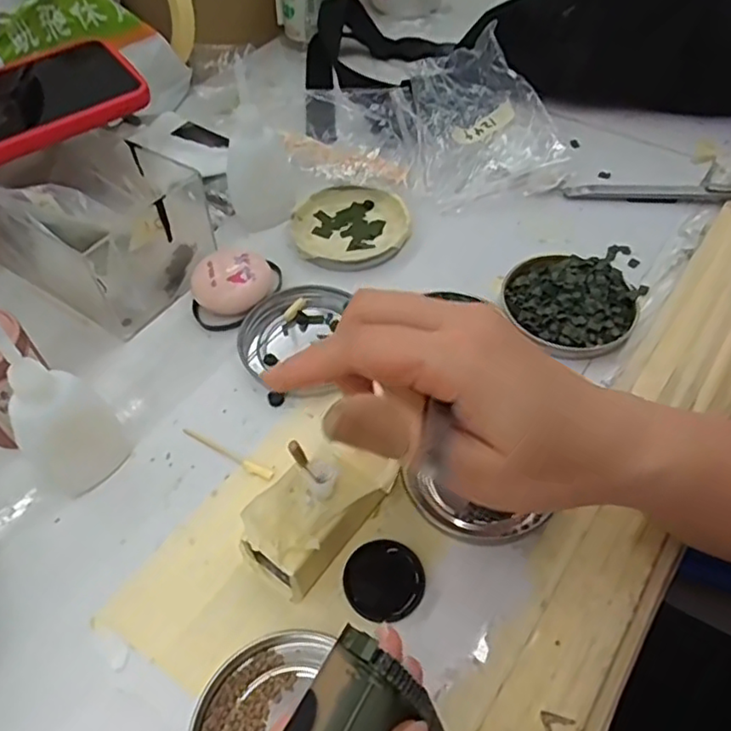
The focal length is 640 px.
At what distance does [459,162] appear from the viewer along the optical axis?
462mm

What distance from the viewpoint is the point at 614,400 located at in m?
0.259

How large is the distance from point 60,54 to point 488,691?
48.2 centimetres

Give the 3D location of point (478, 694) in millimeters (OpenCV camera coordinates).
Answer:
(46, 135, 264)

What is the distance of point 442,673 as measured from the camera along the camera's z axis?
26.9 centimetres

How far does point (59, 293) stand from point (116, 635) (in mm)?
231

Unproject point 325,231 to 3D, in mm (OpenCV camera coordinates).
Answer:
(-28, -93, 445)

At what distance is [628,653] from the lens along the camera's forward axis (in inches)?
10.78

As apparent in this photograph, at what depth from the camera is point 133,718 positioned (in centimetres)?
26.3

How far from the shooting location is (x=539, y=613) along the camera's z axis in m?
0.282

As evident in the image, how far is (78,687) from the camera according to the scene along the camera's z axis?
0.269 meters

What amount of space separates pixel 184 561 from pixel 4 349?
124mm

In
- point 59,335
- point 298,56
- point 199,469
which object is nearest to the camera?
point 199,469

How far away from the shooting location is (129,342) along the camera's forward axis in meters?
0.393

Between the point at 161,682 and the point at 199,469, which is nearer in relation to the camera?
the point at 161,682

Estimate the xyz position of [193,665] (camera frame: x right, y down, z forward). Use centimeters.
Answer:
(-7.4, 12.9, 27.5)

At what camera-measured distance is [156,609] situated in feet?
0.952

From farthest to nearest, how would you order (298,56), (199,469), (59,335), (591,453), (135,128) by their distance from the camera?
(298,56) → (135,128) → (59,335) → (199,469) → (591,453)

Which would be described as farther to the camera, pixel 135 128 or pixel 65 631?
pixel 135 128

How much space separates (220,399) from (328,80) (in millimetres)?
330

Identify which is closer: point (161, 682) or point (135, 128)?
point (161, 682)

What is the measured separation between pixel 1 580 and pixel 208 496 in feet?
0.328

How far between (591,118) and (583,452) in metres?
0.392
